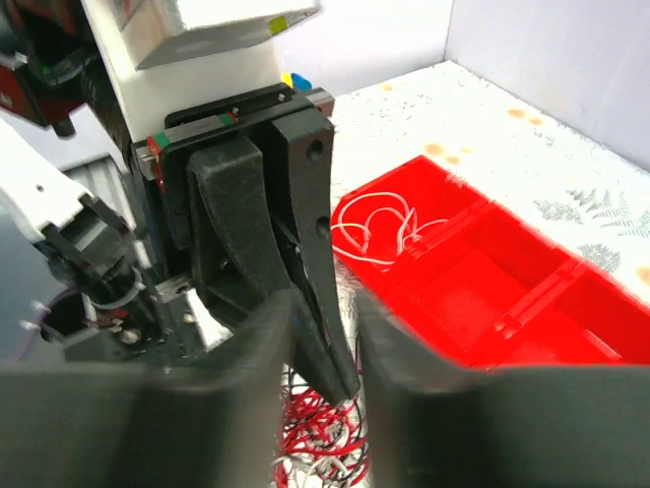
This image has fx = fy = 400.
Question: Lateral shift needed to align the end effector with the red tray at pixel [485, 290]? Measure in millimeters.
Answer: 200 mm to the right

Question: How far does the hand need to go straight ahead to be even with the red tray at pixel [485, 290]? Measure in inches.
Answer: 7.8 in

